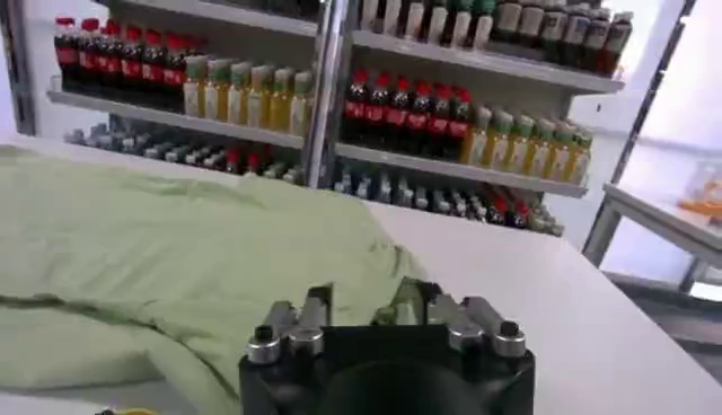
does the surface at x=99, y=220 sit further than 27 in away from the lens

no

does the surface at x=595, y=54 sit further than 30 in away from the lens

yes

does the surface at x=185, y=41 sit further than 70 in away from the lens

no

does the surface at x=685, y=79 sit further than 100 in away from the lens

no

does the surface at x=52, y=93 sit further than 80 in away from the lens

no

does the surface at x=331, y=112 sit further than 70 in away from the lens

no

